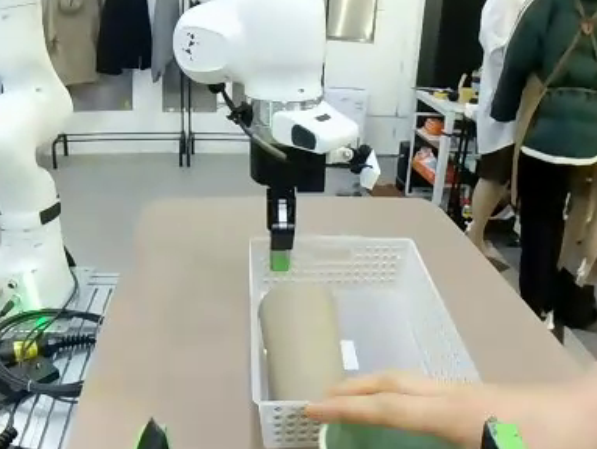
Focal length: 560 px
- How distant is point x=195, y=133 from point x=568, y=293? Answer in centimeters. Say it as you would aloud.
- Two hundred eighty-two centimetres.
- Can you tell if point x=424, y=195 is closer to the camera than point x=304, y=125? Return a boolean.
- False
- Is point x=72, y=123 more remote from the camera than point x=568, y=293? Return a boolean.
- True
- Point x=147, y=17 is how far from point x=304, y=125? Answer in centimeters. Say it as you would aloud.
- Three hundred forty-seven centimetres.
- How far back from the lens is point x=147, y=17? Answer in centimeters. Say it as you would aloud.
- Three hundred sixty-one centimetres.
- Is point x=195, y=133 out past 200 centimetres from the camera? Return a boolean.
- True
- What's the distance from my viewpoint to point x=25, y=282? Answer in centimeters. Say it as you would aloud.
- Eighty-eight centimetres.
